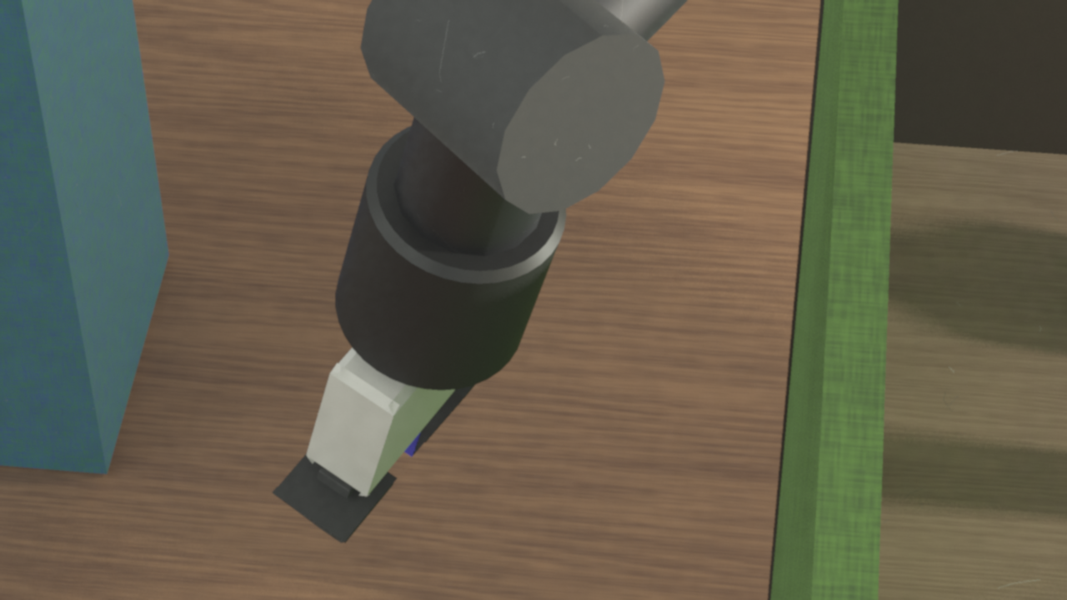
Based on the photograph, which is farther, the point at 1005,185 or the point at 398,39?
the point at 1005,185

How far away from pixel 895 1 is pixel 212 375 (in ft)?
4.988

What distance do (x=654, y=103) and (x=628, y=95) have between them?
0.048 ft

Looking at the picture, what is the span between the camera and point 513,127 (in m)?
0.842

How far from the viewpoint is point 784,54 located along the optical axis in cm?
278.1

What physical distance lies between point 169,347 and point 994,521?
124.6cm

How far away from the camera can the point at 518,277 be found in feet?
3.049

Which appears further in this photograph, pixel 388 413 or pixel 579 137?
pixel 388 413

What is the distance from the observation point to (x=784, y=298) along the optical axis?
254.9 cm

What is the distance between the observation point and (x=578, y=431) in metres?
2.441

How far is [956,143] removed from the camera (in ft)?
5.787

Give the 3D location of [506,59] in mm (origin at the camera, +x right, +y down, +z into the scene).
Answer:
(-8, -73, 844)

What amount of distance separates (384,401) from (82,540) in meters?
1.433

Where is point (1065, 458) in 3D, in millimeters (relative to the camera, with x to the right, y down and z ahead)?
(272, 81, 1428)

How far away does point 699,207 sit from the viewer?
103.61 inches

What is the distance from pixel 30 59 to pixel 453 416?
0.567m

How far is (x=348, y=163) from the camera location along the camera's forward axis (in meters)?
2.676

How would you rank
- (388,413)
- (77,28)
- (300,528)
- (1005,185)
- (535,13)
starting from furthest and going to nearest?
(300,528) > (77,28) > (1005,185) > (388,413) > (535,13)

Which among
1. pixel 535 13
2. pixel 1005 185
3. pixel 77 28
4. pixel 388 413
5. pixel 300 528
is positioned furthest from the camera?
pixel 300 528

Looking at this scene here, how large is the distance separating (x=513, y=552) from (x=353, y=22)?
69.9cm

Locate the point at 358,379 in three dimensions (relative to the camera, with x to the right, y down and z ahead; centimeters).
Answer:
(-6.1, 2.8, 97.7)

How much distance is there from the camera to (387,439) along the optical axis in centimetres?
99.0
